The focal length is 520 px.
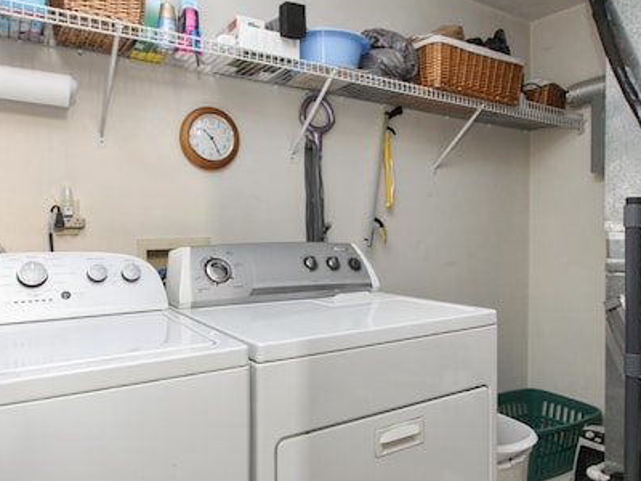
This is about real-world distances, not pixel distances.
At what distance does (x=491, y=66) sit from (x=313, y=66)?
3.02 ft

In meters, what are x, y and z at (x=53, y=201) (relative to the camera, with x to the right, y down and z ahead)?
(-0.90, -0.13, 1.76)

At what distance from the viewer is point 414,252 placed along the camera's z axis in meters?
2.66

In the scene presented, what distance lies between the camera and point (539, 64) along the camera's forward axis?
10.4 feet

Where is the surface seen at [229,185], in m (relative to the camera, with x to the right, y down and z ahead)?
(-0.36, -0.22, 2.10)

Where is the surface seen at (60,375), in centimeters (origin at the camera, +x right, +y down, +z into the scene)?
(-42, 22, 83)

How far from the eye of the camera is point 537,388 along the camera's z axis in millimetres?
3090

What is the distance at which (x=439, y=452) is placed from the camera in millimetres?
1285

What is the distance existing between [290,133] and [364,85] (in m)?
0.37

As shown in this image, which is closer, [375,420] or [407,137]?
[375,420]

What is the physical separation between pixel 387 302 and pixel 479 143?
1663 mm

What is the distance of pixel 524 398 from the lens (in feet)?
10.0

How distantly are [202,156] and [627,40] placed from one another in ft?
5.42

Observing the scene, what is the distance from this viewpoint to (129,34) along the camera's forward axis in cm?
161

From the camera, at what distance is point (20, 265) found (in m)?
1.32

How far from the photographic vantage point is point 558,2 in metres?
2.94

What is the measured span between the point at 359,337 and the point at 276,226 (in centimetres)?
114

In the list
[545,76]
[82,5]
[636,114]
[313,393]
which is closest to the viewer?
[313,393]

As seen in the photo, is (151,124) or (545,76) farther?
(545,76)

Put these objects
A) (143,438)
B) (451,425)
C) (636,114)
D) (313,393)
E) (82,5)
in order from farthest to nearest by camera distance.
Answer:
(636,114), (82,5), (451,425), (313,393), (143,438)

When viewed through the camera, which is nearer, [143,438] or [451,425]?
[143,438]

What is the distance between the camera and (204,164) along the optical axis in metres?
2.03

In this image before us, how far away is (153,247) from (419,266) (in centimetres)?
137
